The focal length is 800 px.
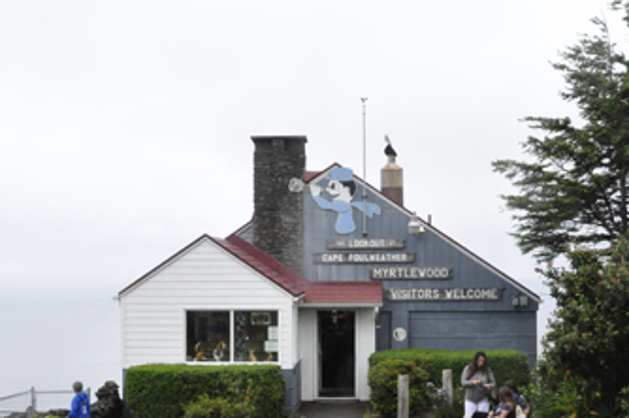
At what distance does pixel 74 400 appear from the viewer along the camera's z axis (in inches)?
696

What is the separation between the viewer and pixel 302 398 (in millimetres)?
21997

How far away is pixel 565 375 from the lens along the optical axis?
7490 millimetres

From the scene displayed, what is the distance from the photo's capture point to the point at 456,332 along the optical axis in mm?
22603

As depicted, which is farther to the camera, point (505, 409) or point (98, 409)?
point (98, 409)

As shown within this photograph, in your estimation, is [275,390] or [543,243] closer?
[275,390]

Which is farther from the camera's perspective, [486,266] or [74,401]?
[486,266]

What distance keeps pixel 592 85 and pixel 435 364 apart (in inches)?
461

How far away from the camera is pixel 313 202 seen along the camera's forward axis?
2343 cm

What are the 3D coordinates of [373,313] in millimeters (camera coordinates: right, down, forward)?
(1646, 2895, 21960)

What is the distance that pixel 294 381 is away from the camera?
19786 mm

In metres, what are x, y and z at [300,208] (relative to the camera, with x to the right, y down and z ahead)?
(-0.40, -0.01, 23.45)

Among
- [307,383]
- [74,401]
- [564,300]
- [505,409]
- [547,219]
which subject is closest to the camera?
[564,300]

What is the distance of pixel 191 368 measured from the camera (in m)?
19.0

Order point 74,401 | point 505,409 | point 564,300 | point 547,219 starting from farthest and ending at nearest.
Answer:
1. point 547,219
2. point 74,401
3. point 505,409
4. point 564,300

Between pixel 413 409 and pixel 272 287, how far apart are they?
4610mm

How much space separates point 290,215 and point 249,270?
13.7 ft

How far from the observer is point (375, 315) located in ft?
72.8

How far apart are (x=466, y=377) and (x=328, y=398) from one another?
329 inches

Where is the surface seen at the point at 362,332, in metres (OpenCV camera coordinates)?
(1.35, 3.45, 22.16)

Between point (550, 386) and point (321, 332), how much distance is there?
47.4 ft

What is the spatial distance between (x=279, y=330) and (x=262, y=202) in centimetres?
504

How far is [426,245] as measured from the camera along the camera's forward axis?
2291 cm
